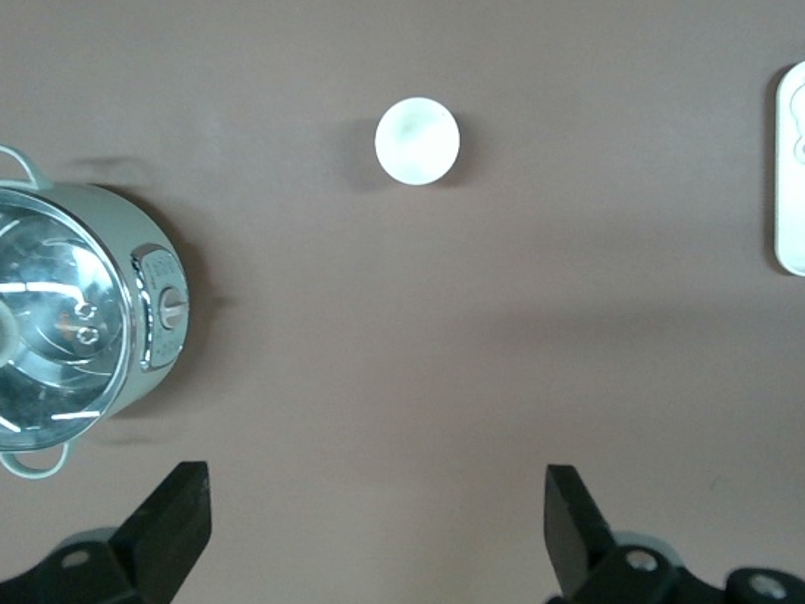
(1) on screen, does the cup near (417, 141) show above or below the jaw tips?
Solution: above
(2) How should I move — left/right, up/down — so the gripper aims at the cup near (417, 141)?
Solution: right 0.014 m and up 0.162 m
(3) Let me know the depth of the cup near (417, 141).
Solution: 0.556 m
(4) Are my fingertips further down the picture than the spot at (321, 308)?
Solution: yes
